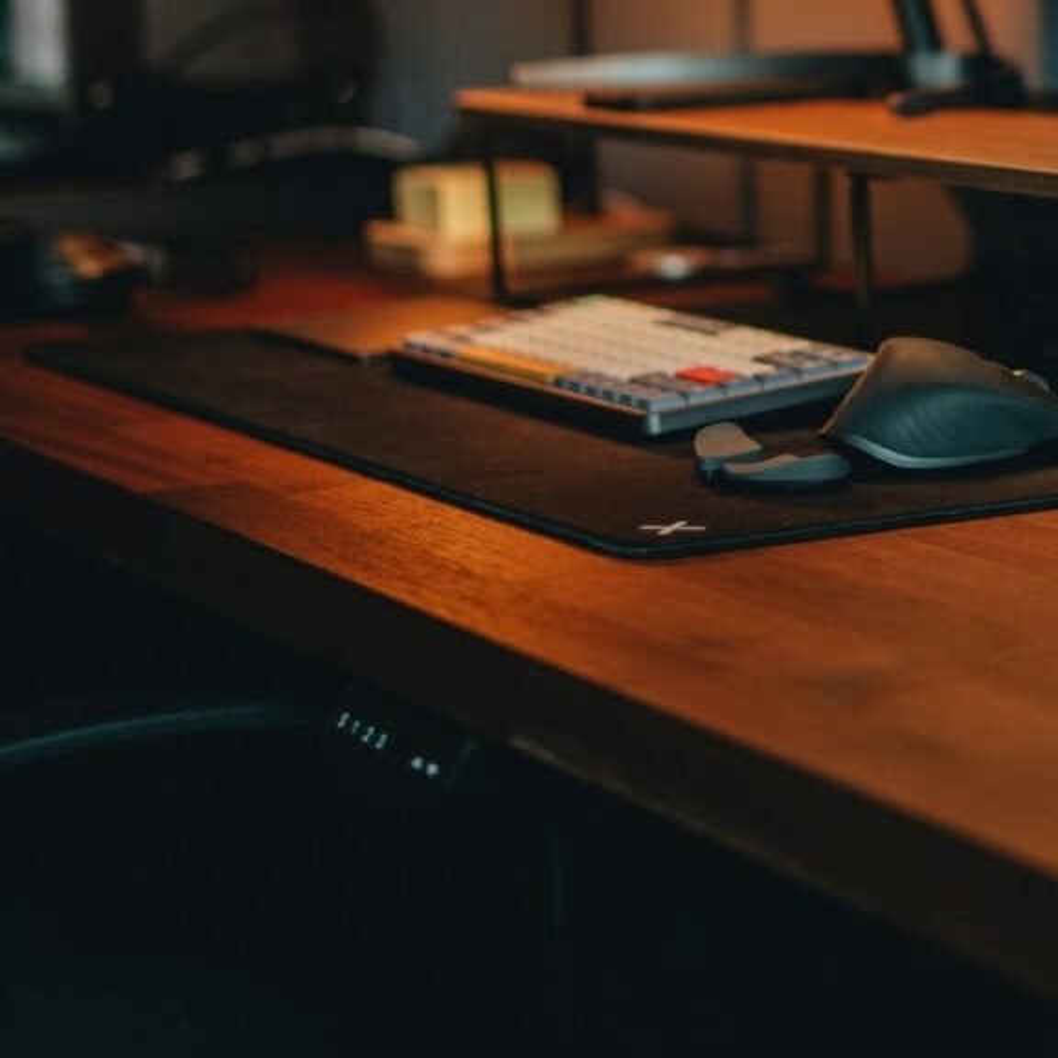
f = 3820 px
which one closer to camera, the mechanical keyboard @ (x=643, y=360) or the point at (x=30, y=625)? The mechanical keyboard @ (x=643, y=360).
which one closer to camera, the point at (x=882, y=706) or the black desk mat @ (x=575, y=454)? The point at (x=882, y=706).
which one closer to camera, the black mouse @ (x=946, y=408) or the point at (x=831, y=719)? The point at (x=831, y=719).
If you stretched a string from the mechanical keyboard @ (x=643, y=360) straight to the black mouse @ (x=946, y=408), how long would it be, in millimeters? 266 millimeters.
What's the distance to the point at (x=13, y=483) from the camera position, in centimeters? 191.2 centimeters.
